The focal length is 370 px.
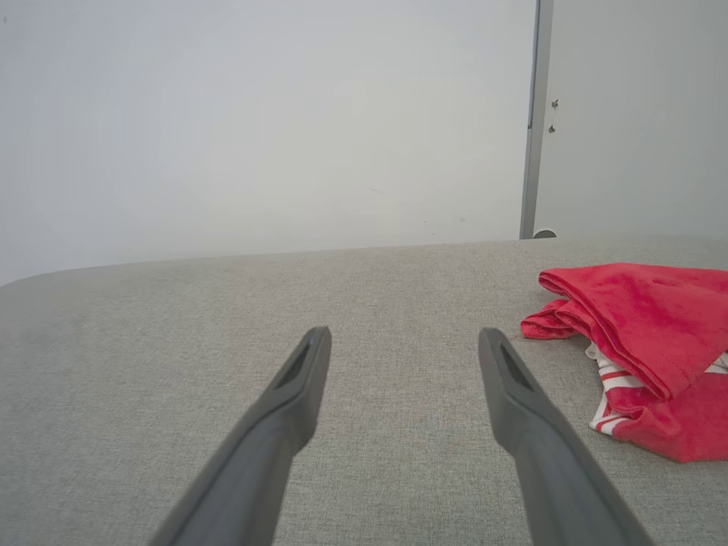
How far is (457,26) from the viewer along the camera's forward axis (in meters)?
0.49

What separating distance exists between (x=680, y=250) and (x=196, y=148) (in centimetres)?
72.1

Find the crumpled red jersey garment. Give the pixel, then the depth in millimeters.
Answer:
[704,356], 203 millimeters

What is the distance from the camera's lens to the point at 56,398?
0.32 meters

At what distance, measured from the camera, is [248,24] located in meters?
0.55

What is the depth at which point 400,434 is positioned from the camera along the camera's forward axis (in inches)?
9.42

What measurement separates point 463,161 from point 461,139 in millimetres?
34

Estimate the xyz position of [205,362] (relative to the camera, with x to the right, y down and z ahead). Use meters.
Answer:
(-0.131, 0.075, 0.326)

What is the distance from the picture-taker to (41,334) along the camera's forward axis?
0.42 m

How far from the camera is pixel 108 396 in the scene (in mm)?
313

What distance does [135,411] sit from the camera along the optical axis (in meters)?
0.29

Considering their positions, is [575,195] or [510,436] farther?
[575,195]

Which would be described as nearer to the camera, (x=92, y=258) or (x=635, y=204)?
(x=635, y=204)

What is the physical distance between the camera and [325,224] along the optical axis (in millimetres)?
695

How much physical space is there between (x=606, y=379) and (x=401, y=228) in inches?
18.65

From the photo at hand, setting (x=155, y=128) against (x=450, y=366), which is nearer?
(x=450, y=366)

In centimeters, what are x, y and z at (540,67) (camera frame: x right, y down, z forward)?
(24.8, -29.0, 50.2)

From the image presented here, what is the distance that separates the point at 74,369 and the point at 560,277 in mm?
427
